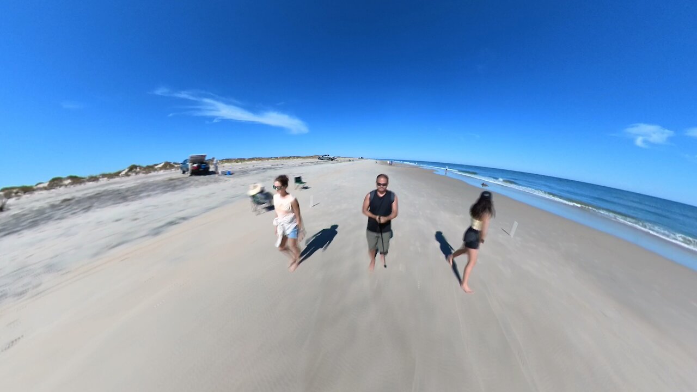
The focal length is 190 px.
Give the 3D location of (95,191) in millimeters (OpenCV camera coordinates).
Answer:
(-19961, -364, 15297)

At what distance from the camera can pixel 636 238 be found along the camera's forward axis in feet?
28.8

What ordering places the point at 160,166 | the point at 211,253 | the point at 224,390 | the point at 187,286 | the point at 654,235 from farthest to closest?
the point at 160,166
the point at 654,235
the point at 211,253
the point at 187,286
the point at 224,390

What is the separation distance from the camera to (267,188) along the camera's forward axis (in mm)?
14672

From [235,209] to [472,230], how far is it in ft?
30.9

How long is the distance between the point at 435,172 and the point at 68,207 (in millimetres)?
41855

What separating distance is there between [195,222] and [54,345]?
17.2 feet

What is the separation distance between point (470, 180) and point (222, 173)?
33.4 meters

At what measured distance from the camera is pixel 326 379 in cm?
236

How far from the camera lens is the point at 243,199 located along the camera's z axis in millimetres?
11062

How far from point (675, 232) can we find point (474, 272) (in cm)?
1790

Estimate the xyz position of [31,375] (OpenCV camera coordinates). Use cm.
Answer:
(-379, 214, 232)

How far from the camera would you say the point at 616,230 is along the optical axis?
9.73 meters

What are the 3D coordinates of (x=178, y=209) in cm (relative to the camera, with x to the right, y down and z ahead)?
(-800, 66, 916)

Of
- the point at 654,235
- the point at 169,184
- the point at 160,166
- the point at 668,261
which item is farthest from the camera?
the point at 160,166

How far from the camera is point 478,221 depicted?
384cm

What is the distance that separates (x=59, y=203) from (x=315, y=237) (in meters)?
17.6

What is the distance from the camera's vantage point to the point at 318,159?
79875 millimetres

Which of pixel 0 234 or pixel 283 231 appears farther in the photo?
pixel 0 234

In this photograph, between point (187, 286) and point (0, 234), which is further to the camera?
point (0, 234)

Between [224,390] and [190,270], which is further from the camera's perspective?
[190,270]

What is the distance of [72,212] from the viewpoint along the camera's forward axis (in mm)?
9828

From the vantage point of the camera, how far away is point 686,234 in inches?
460
